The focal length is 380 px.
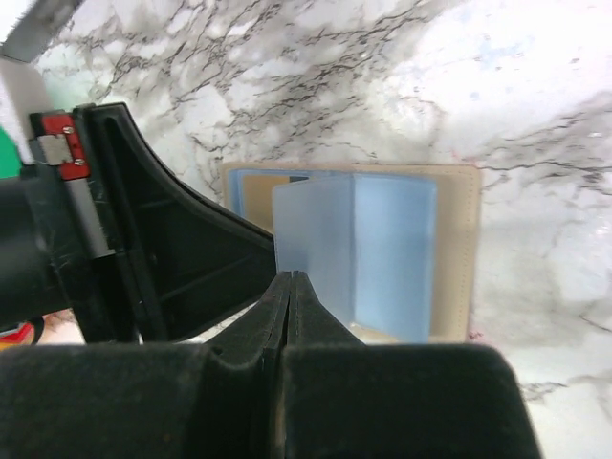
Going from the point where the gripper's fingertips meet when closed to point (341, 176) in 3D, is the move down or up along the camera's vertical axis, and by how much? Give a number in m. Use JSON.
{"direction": "up", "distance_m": 0.050}

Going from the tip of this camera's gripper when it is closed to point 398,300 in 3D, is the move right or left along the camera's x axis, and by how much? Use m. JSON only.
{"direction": "right", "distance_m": 0.056}

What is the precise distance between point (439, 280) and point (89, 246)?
0.167 metres

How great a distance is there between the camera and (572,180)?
0.164 meters

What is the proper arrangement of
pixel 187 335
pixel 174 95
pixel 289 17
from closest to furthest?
pixel 187 335
pixel 289 17
pixel 174 95

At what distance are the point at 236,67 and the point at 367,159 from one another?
10.0 cm

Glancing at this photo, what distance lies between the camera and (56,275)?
132mm

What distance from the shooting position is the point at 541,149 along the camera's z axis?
16.6cm

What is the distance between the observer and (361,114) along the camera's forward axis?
200 millimetres

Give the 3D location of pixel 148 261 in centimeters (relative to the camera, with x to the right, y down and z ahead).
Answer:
(-6.4, 1.2, 15.0)

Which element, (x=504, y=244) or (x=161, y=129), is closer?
(x=504, y=244)

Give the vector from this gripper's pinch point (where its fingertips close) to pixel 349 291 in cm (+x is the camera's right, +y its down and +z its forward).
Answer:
(2.9, 1.4, 6.4)

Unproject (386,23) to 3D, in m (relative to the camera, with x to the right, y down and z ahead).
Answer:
(0.038, -0.101, 0.181)

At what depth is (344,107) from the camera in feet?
0.666

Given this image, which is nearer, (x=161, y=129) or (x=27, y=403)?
(x=27, y=403)

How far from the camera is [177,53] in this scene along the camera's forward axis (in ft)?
0.805

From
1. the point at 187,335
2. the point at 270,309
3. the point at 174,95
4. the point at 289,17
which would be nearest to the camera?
the point at 270,309

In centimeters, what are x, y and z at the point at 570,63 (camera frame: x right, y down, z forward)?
(10.8, -6.9, 15.3)

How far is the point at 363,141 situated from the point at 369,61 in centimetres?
4.0

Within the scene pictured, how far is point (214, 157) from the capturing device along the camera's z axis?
0.838 feet

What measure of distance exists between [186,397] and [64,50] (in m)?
0.360

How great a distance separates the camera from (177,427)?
3.1 centimetres

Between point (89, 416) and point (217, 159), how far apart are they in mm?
237

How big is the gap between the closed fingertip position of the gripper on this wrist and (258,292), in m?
0.047

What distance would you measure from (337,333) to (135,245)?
94mm

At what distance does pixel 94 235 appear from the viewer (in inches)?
5.07

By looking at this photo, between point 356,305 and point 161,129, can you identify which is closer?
point 356,305
